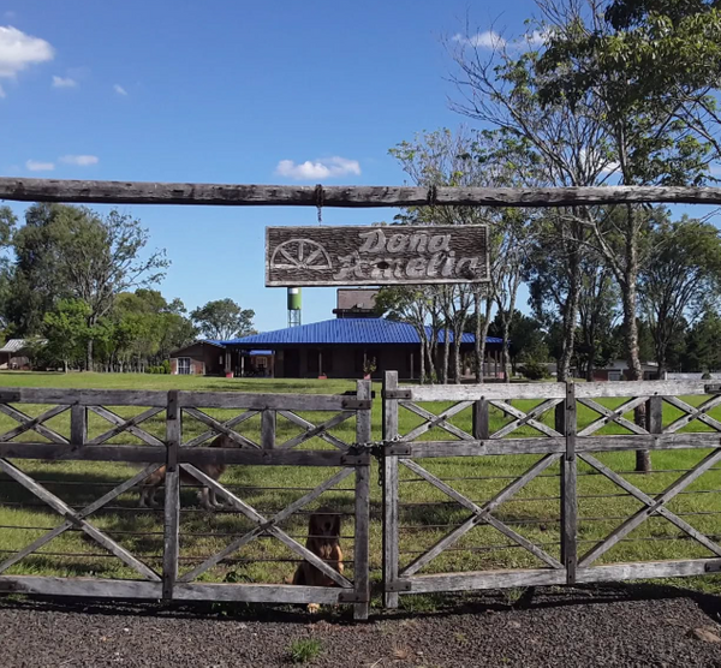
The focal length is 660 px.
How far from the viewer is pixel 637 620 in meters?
4.80

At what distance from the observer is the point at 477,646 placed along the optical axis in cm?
443

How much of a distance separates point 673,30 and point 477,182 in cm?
1397

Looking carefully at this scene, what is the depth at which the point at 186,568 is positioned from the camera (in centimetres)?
636

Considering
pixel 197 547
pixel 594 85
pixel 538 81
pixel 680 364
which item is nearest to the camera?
pixel 197 547

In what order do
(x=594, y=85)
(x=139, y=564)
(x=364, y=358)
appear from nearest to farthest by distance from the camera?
(x=139, y=564), (x=594, y=85), (x=364, y=358)

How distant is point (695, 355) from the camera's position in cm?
6281

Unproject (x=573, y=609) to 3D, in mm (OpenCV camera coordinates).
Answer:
(1633, 2111, 5027)

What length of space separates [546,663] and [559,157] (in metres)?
12.8

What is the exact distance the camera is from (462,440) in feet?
16.4

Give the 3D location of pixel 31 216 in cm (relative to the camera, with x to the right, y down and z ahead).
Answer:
(-3529, -1258, 7050)

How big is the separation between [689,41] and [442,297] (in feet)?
69.8

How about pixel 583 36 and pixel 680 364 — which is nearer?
pixel 583 36

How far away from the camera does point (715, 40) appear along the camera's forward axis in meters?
8.48

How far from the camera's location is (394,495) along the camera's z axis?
16.2 ft

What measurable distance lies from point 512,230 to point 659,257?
2967 centimetres

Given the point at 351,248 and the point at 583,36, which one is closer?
the point at 351,248

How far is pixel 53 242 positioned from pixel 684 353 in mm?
62947

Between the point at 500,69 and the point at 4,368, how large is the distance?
71.6 meters

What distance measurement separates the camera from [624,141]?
11.9 m

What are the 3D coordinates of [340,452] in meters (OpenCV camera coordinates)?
(-0.15, 0.87, 4.84)

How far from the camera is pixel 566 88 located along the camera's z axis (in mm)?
11328
